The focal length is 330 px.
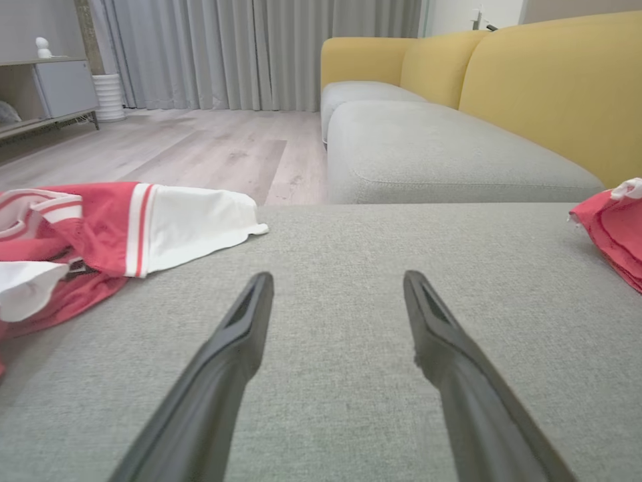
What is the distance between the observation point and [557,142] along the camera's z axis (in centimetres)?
85.5

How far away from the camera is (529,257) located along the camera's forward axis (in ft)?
0.925

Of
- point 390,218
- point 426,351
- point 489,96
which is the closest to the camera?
point 426,351

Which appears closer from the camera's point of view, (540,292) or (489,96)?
(540,292)

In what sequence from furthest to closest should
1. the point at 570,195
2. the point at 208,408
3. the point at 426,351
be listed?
the point at 570,195 → the point at 426,351 → the point at 208,408

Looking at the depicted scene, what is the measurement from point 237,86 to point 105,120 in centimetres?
125.4

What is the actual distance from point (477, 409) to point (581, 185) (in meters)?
0.780

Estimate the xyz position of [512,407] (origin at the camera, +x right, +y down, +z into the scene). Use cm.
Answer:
(3.8, 3.3, 6.1)

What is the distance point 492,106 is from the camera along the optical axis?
1215 millimetres

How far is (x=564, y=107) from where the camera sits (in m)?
0.836

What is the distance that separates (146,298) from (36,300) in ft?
0.210

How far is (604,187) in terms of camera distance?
2.152ft

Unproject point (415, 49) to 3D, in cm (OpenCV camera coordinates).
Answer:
(63.9, -129.3, 220.7)

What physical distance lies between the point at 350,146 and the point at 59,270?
0.705 m

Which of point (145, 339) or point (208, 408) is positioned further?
point (145, 339)

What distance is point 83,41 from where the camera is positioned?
8.702 feet

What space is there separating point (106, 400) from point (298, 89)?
364.9 cm

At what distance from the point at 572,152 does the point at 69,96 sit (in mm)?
2835

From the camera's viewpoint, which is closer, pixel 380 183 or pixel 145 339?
pixel 145 339

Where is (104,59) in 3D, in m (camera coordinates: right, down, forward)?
(-2.030, -1.708, 3.151)

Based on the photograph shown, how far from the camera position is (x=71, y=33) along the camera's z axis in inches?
104.62

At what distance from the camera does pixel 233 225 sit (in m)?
0.329

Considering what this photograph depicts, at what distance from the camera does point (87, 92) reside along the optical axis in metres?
2.402
